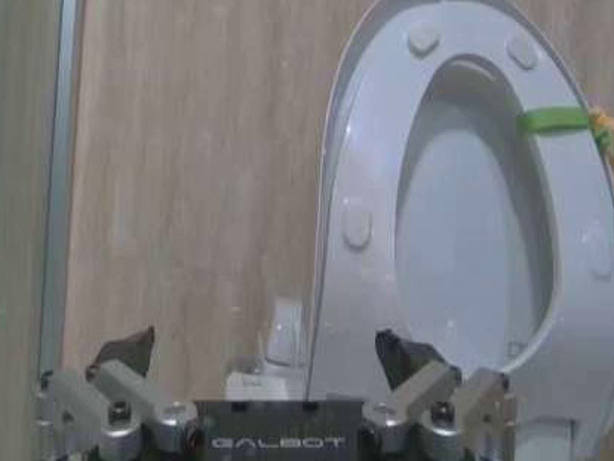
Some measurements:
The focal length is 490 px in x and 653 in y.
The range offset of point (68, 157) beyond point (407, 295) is 183 millimetres.
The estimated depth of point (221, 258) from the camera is 924 millimetres.
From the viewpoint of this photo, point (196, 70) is 894 millimetres away.
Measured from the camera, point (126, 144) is 876 millimetres away.
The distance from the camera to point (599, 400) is 626 millimetres.
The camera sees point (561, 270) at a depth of 615 millimetres.
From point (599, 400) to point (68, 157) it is 860 millimetres.
